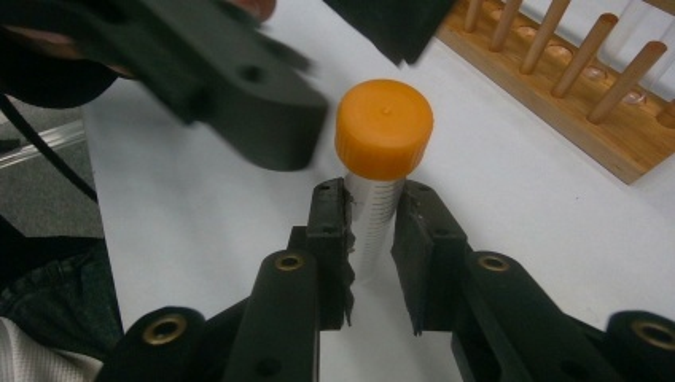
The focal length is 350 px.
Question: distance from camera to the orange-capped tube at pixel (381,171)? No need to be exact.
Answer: approximately 6 centimetres

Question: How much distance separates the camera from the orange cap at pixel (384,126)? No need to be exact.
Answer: approximately 6 centimetres

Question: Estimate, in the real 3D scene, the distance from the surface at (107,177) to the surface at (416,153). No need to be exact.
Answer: approximately 24 centimetres

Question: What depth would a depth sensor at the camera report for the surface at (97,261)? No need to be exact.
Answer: approximately 27 centimetres

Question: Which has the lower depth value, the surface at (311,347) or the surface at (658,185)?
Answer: the surface at (311,347)

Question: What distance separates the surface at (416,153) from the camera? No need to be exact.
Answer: approximately 6 centimetres

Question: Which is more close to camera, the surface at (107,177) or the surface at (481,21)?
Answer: the surface at (107,177)

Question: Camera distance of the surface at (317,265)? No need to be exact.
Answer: approximately 8 centimetres

